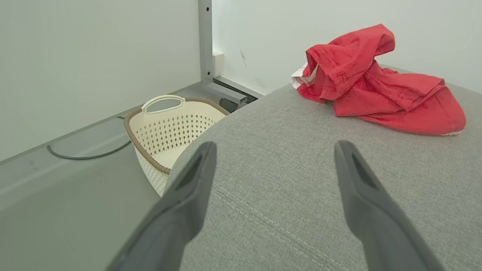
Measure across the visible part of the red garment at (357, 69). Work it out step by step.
True size ≈ 18.0 cm
Endpoints: (307, 58), (449, 91)
Size in the image = √((449 - 307)² + (91 - 58)²) = 146 px
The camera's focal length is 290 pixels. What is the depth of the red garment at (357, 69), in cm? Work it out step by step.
Depth = focal length · true size / size in the image = 290 · 18.0 / 146 = 35.8 cm
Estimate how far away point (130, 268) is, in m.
0.062
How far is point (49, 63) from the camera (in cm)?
62.5
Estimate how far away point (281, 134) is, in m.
0.351
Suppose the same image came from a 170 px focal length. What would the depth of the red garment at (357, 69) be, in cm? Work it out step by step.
Depth = focal length · true size / size in the image = 170 · 18.0 / 146 = 21.0 cm
